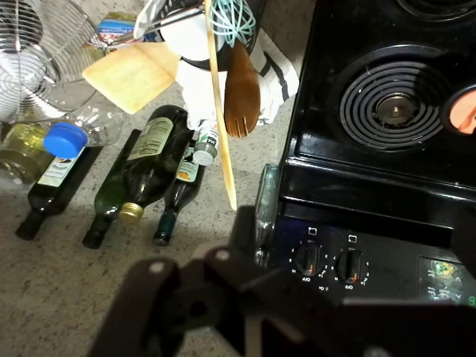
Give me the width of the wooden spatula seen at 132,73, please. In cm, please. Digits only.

6

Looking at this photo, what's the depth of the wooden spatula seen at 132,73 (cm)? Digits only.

38

